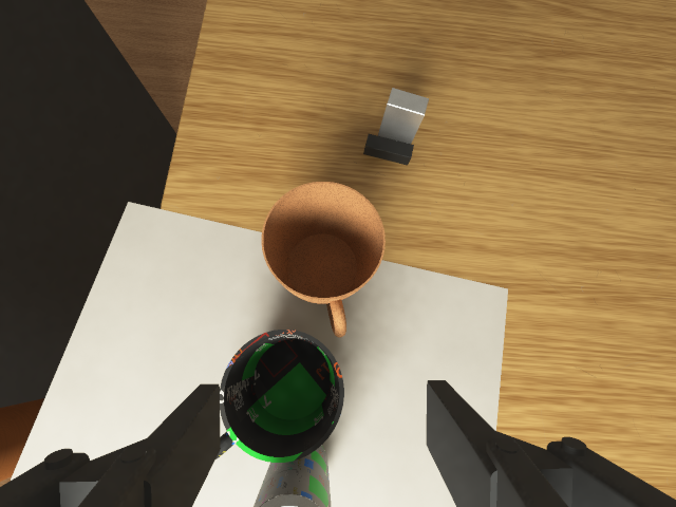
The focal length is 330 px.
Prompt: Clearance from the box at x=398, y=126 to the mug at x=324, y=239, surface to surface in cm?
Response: 13.1cm

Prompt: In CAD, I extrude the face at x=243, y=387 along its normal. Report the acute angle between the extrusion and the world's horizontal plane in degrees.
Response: 3°

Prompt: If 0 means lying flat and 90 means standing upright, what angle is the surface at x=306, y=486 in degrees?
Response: 90°

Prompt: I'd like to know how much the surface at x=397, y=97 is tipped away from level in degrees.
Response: 0°

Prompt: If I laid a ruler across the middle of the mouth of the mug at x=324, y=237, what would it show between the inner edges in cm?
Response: 9.2cm

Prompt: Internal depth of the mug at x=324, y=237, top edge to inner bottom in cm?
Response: 10.6cm

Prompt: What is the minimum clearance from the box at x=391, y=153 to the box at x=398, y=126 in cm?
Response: 0.5cm

